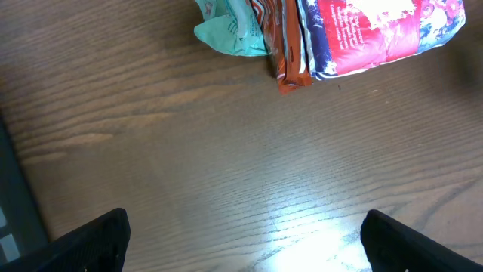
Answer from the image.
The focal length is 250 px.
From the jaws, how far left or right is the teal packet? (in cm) Something like 1.2 cm to the left.
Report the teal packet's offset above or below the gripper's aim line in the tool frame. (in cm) Go 6.0 cm up.
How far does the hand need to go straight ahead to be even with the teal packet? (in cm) 17.3 cm along the approach axis.
